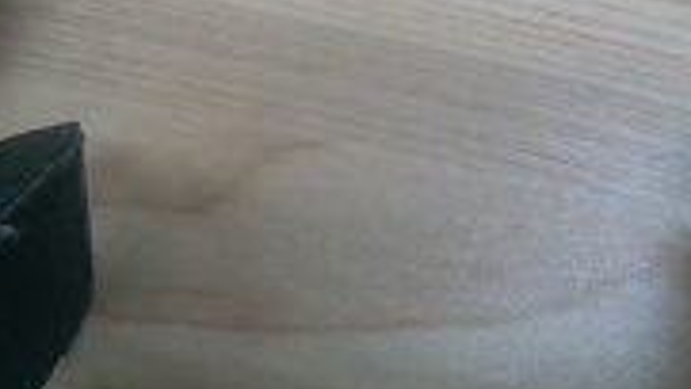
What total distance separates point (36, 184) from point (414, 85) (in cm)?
5.6

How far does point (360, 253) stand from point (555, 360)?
0.088 feet

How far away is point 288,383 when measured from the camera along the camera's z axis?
3.95 inches

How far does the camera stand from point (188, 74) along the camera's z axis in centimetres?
11.7

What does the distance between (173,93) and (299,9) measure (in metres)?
0.022

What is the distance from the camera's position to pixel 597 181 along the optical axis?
0.110 m

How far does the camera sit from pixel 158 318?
0.103 metres

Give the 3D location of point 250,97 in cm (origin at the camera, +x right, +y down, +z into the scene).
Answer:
(-1.3, -1.4, 11.5)

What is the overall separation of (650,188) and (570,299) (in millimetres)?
19

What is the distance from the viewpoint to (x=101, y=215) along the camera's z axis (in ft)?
0.357

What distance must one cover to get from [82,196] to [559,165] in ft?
0.200

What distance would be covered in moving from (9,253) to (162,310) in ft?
0.105

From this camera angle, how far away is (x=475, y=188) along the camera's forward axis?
0.110 meters

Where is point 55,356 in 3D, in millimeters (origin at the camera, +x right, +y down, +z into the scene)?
(-31, 17, 89)

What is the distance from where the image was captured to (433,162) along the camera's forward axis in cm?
11.1

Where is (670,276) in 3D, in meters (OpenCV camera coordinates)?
(0.041, 0.010, 0.105)

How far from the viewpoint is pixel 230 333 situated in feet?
0.336

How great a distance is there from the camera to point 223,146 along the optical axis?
11.2 cm
